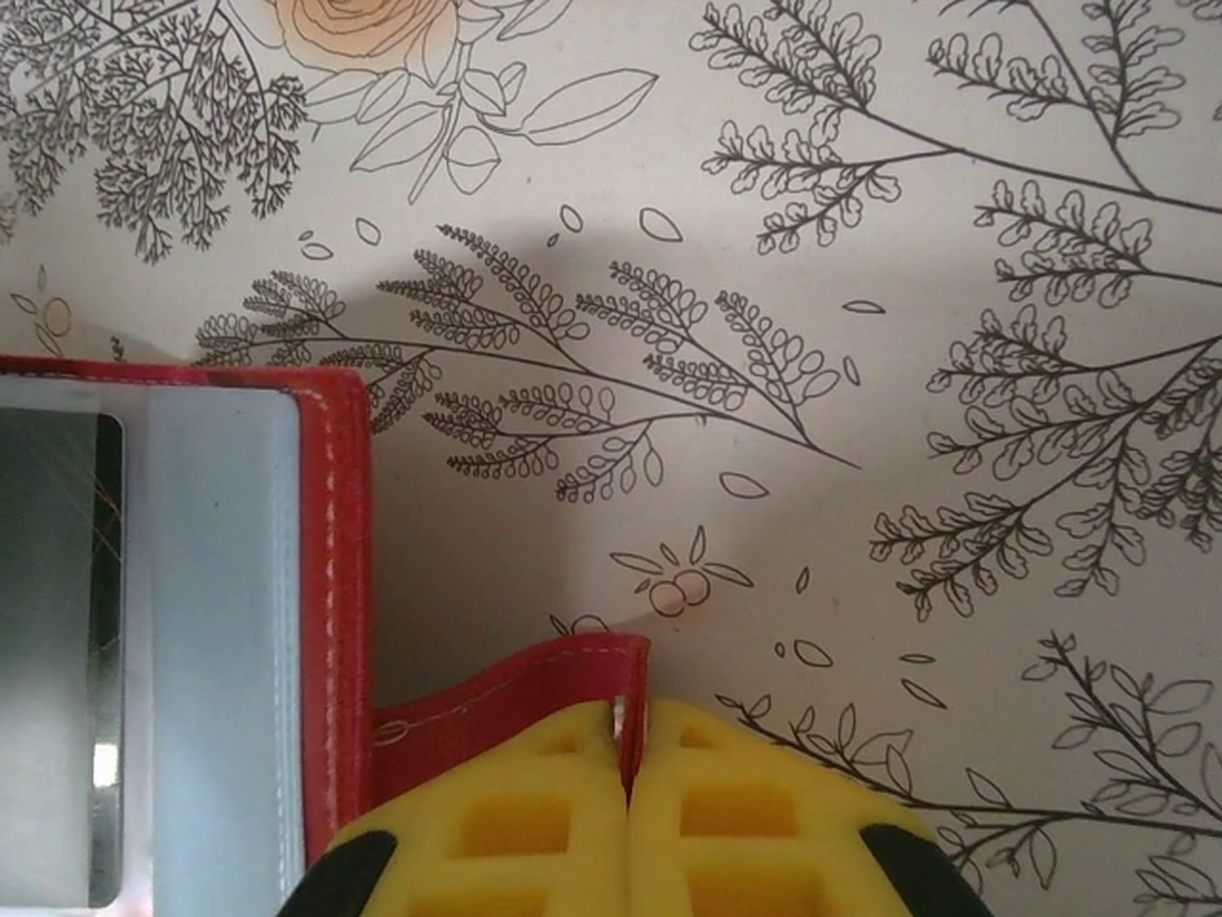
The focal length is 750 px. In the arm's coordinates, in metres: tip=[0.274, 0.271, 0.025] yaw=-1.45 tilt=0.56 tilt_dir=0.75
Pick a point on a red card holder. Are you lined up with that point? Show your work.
Red card holder: pixel (337, 721)
Going straight down, the gripper lands at: (653, 712)
Error right in the image ~ -0.023 m
Error up in the image ~ 0.009 m
Image right, in the arm's axes = (cos(yaw), sin(yaw)) = (cos(-1.45), sin(-1.45)) = (0.121, -0.993)
Image up, in the arm's axes = (-sin(yaw), cos(yaw)) = (0.993, 0.121)
Move = error right * image right + error up * image up = -0.023 * (0.121, -0.993) + 0.009 * (0.993, 0.121) = (0.006, 0.024) m
New position = tip + move = (0.274, 0.271) + (0.006, 0.024) = (0.280, 0.295) m
Length of the move = sqrt(0.006**2 + 0.024**2) = 0.025 m
Lined up (within 0.02 m)? 0.025 >= 0.02, so no
